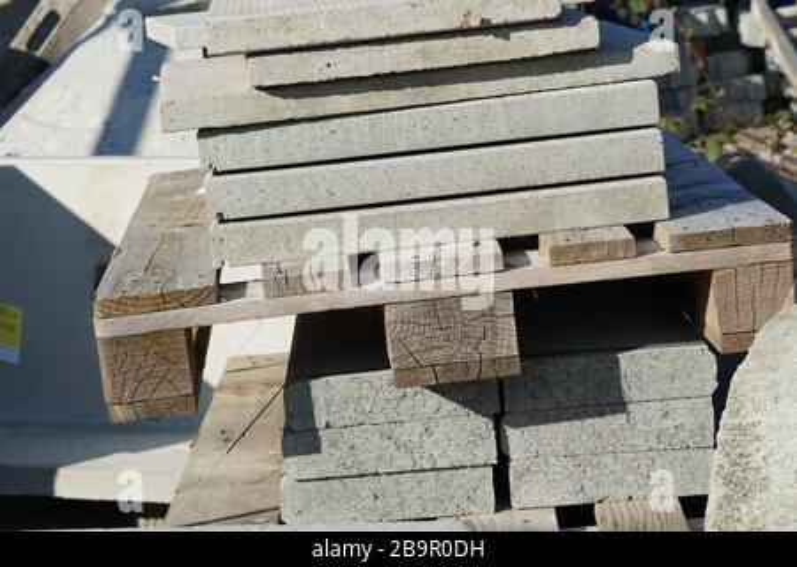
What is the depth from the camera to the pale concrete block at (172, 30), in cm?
323.0
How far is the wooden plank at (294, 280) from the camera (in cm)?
306.1
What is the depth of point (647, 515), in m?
3.298
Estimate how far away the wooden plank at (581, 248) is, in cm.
308.0
